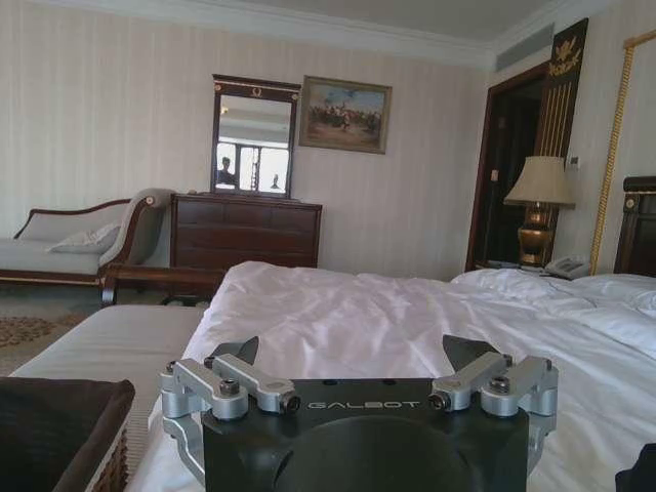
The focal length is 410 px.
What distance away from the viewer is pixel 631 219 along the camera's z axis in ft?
7.169

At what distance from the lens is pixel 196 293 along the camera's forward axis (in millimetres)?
3120

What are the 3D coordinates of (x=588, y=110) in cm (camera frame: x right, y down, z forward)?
(168.5, -92.2, 262.0)

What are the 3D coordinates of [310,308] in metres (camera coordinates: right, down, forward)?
(-0.059, 0.165, 1.188)

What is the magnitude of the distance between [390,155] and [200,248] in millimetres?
1911

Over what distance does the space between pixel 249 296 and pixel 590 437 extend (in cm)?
87.4

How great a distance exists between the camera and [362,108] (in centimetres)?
368.2

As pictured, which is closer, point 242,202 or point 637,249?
point 637,249

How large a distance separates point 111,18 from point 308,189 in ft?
6.886

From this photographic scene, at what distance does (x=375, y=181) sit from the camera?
12.503 feet

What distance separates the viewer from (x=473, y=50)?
3.774 meters

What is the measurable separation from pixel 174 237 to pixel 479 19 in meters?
3.023

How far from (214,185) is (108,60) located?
1299mm

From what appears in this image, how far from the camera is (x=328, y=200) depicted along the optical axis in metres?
3.767

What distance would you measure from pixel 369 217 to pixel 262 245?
1.130 meters

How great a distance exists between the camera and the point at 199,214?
3124 millimetres

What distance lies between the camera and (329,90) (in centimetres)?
360.9

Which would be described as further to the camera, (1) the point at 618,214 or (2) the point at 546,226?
(2) the point at 546,226

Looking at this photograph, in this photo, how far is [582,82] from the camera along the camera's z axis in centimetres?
268.7

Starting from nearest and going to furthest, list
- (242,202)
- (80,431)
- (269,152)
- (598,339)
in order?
(80,431) < (598,339) < (242,202) < (269,152)

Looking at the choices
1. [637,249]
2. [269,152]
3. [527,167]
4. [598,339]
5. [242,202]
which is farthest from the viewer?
[269,152]

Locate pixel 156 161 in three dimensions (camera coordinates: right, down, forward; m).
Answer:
(-1.495, -0.775, 3.466)

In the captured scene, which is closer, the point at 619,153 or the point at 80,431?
the point at 80,431
